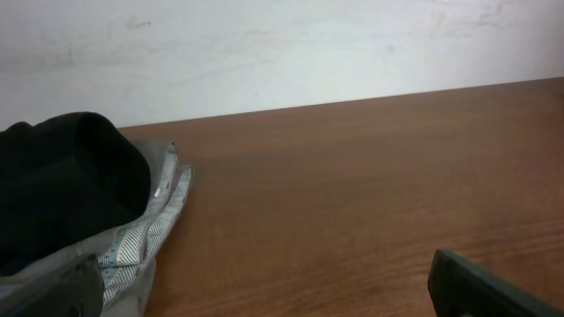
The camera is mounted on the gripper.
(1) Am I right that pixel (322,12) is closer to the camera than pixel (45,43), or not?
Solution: Nope.
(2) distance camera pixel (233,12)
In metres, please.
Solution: 0.543 m.
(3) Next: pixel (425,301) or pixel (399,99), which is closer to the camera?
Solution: Pixel (425,301).
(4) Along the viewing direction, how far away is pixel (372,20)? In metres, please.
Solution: 0.611 m.
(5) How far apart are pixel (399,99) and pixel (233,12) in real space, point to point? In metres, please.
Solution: 0.365 m.
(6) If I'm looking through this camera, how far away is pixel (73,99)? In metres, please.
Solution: 0.543 m.
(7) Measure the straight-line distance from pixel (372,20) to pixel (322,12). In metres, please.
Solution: 0.098 m.
